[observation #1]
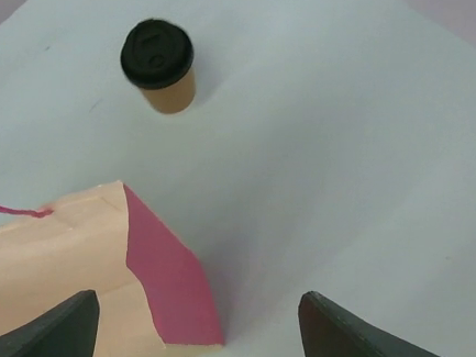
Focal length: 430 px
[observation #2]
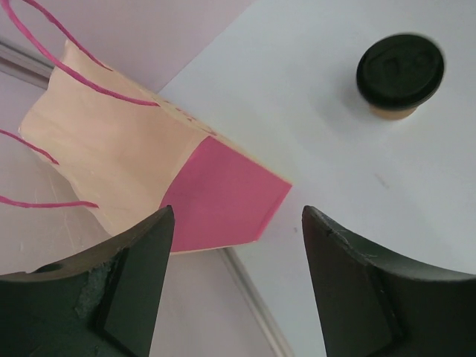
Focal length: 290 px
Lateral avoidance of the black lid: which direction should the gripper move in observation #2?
left
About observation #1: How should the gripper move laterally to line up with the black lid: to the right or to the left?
left
